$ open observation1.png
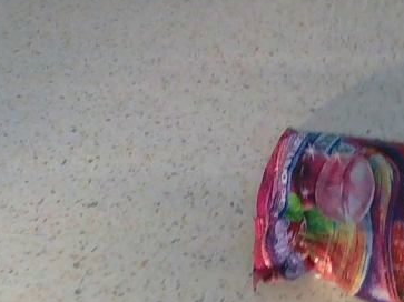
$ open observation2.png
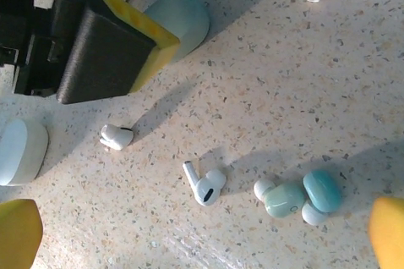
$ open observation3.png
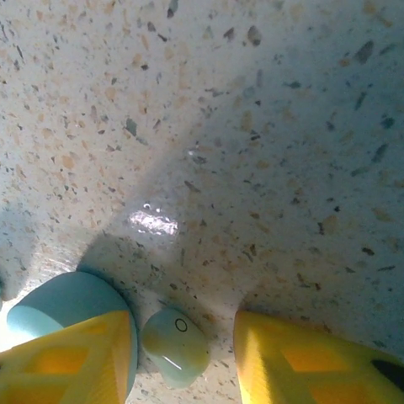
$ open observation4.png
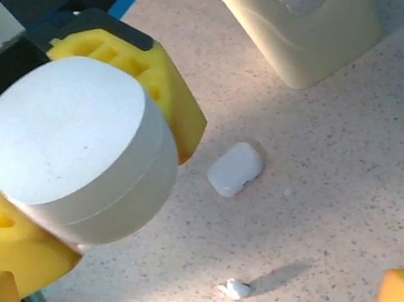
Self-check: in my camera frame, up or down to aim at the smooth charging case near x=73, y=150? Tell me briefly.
Move the hand up.
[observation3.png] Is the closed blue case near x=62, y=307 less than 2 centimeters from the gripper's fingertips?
No.
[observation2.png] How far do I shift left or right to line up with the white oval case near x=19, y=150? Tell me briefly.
Should be 15.6 centimeters to the left.
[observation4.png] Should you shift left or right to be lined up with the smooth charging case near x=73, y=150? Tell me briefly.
Left, as far as I can tell.
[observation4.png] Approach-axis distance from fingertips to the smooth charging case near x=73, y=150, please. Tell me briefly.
Around 1.6 centimeters forward.
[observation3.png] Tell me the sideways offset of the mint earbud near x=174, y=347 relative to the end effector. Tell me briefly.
Roughly 0.2 centimeters to the left for the mint earbud near x=174, y=347.
